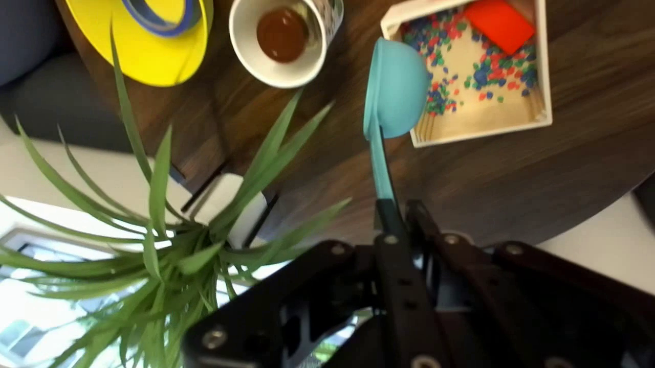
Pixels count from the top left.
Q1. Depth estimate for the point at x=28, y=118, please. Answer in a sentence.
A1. From the viewpoint of this photo, the point at x=28, y=118 is 110.0 cm away.

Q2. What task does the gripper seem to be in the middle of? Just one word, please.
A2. Scooping

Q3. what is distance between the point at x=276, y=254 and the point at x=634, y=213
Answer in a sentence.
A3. The Euclidean distance from the point at x=276, y=254 to the point at x=634, y=213 measures 88.3 cm.

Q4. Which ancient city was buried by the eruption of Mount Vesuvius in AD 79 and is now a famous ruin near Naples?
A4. Pompeii was buried by the eruption of Mount Vesuvius in AD 79.

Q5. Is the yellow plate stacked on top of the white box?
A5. No, the yellow plate is separate from the box, over at the upper left.

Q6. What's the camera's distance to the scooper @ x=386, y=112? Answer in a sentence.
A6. The distance between the camera and the scooper @ x=386, y=112 comes out to 21.0 cm.

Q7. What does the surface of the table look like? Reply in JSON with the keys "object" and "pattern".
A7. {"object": "table", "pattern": "dark brown wood grain"}

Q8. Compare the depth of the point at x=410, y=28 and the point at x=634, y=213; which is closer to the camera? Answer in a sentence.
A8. Of the point at x=410, y=28 and the point at x=634, y=213, the camera is closer to the point at x=410, y=28.

